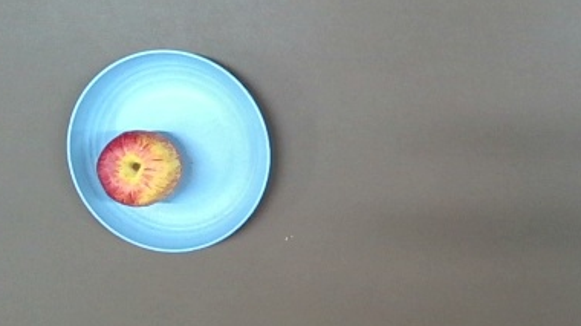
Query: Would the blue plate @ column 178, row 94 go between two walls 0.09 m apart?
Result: no
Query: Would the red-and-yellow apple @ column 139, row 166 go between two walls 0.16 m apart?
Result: yes
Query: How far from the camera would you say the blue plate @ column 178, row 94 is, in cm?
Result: 58.2 cm
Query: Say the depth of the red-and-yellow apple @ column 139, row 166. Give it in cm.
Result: 54.1 cm
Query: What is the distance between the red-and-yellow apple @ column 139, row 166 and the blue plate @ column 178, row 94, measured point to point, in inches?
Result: 3.3 in
